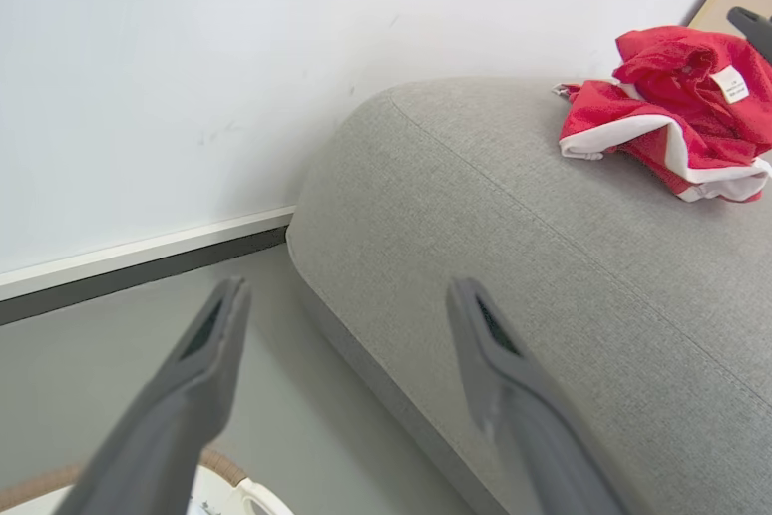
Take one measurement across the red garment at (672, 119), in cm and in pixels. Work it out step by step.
Real span ≈ 13.1 cm
Edges: (663, 179), (688, 29)
Apparent span = √((688 - 663)² + (179 - 29)²) = 152 px
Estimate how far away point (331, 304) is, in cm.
54.5
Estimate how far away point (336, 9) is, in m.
0.538
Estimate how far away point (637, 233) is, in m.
0.384
